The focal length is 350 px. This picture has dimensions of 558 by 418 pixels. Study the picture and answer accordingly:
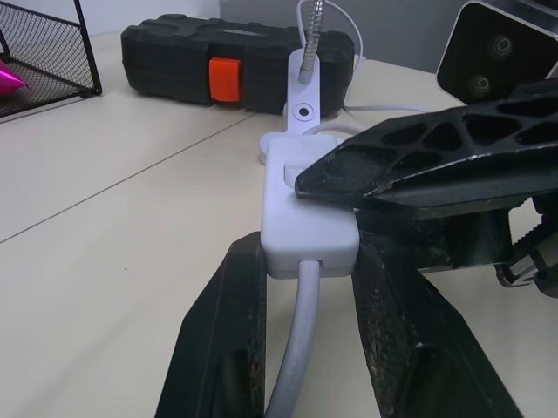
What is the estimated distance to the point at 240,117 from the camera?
0.351 metres

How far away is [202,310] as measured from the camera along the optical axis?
0.066 m

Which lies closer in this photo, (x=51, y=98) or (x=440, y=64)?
(x=440, y=64)

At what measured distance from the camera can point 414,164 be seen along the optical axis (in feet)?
0.269

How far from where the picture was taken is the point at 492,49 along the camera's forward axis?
124mm

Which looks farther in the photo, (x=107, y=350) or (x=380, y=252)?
(x=107, y=350)

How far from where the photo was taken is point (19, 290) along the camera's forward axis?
178mm

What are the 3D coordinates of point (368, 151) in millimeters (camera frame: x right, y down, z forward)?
(23, -16, 89)

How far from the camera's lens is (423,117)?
8.6 centimetres

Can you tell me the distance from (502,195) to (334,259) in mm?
40

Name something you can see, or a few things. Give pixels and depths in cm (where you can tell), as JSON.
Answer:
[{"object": "cord", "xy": [292, 347]}, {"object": "white switch", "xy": [306, 209], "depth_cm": 8.8}]

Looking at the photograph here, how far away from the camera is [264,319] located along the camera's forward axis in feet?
0.246

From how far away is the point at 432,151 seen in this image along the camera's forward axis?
0.079 metres

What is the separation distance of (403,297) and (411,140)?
42 mm

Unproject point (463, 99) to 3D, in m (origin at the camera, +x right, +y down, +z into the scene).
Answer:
(0.077, -0.047, 0.142)

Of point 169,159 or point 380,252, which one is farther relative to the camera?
point 169,159

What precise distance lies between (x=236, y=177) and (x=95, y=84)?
220 millimetres

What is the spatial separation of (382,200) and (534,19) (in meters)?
0.091
